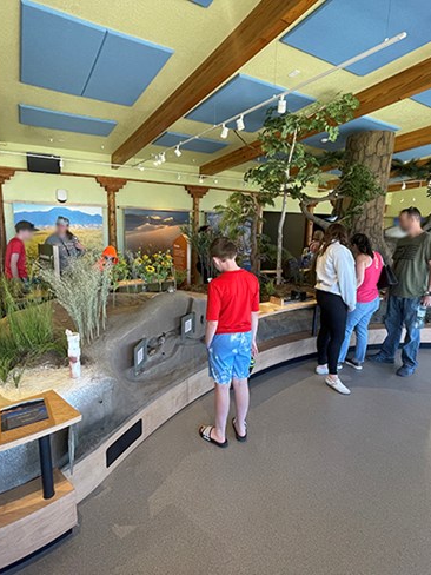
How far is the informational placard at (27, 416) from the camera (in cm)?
128.7
